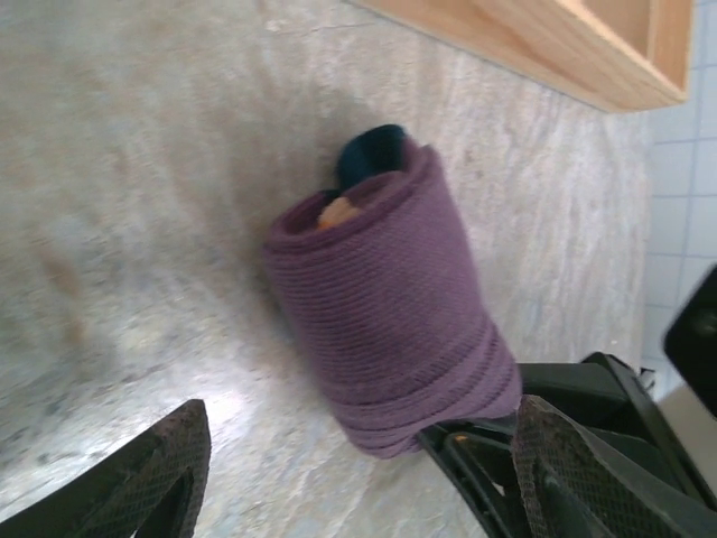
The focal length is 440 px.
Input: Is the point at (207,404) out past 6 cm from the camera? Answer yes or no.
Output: Yes
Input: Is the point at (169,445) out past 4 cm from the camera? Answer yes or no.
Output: Yes
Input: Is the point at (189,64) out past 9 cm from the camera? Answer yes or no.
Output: Yes
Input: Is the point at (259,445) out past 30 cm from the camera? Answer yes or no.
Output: No
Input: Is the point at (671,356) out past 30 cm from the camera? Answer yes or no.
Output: No
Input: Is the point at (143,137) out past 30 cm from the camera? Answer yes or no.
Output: No
